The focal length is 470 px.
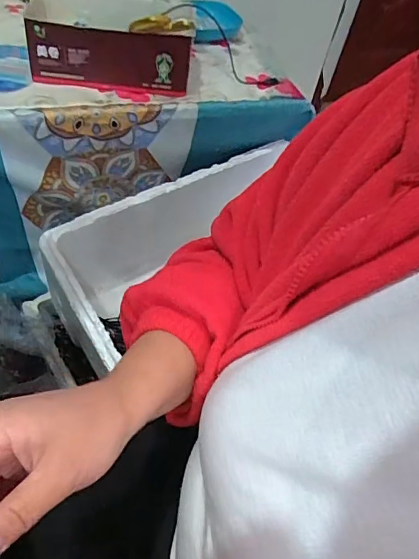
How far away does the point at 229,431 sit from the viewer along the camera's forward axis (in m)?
0.28

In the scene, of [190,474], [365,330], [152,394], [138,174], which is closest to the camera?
[365,330]

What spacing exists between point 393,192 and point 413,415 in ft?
0.33

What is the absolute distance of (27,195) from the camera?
0.81 metres

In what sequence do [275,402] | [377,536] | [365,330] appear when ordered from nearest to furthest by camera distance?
1. [377,536]
2. [365,330]
3. [275,402]

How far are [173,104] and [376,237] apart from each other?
612mm

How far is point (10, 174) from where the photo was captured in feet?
2.42

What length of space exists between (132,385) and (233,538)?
0.342 feet

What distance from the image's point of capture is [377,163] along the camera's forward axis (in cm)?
25.5

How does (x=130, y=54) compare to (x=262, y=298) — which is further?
(x=130, y=54)

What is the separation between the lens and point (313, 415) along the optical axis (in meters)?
0.24

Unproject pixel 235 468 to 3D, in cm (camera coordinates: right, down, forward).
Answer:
(1.4, 10.9, 27.0)

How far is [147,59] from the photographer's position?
0.72 m

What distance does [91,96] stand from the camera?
75.4 centimetres

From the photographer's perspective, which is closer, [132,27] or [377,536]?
[377,536]

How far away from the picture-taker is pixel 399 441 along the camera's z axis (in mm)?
206

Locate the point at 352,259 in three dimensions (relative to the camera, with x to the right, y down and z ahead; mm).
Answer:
(69, -9, 242)

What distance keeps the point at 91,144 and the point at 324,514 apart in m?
0.69

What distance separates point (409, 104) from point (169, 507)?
46.1 cm

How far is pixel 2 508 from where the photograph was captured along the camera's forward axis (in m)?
0.22

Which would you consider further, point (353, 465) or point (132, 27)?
point (132, 27)

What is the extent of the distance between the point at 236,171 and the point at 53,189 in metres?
0.33

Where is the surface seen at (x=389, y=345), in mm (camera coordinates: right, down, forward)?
(80, 30, 221)
